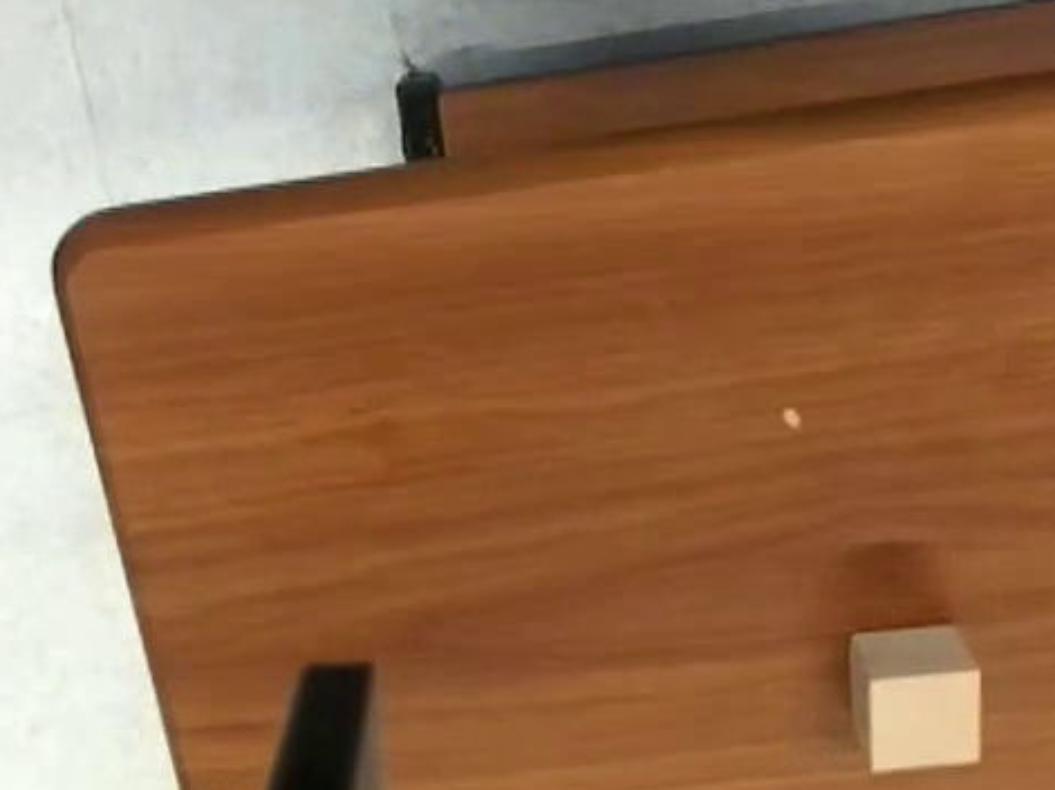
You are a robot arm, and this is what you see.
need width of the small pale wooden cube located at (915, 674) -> 35 mm
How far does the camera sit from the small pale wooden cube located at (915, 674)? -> 459 mm
